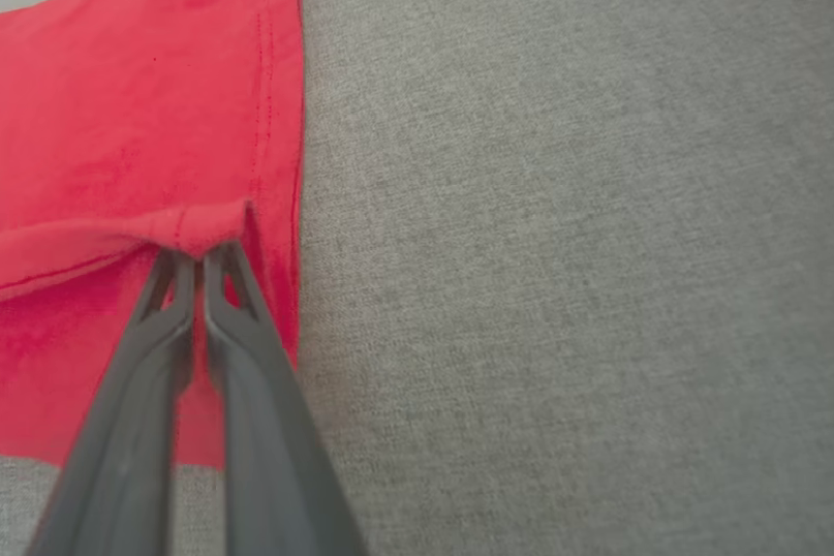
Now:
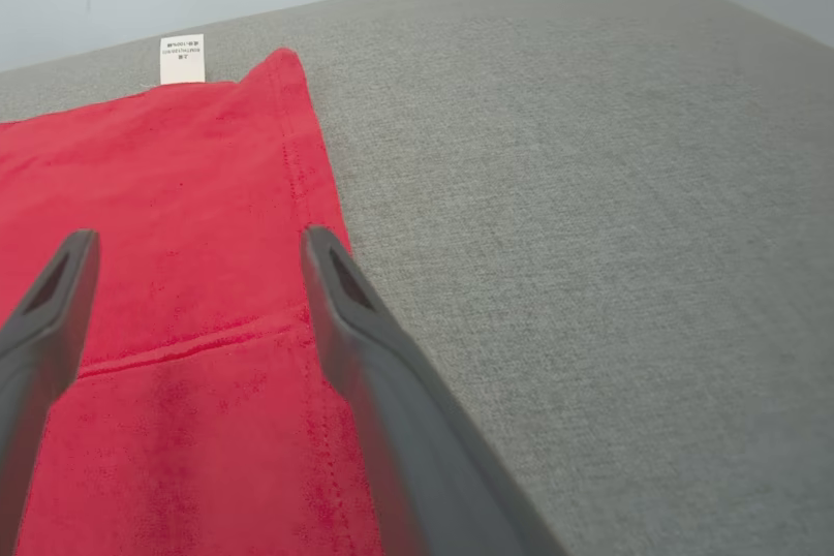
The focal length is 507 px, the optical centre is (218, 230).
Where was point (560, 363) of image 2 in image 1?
[674, 508]
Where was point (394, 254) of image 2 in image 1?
[442, 319]
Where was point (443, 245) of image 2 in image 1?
[512, 302]
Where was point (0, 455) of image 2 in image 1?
on the gripper
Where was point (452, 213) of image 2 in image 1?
[525, 246]
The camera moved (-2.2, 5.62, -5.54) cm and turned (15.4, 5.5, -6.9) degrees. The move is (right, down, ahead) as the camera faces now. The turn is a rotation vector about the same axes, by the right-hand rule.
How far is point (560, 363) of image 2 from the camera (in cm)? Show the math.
Same point in image 1: (674, 508)
Lens distortion: too large to triangulate
Depth ≈ 14.4 cm
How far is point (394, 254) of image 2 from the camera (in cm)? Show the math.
Same point in image 1: (442, 319)
Lens distortion: small
With the camera's turn undone = (442, 319) rotated by (-15.4, -5.5, 6.9) degrees = (383, 490)
Shift in y = 490 - 254 = 236 px
Pixels from centre = 490 - 230 = 260 px
Depth = (focal length × move down - pixels from centre × move ahead) / shift = (507 × 5.62 - 260 × (-5.54)) / 236 = (2849.34 - (-1440.4)) / 236 = 4289.74 / 236 = 18.2 cm
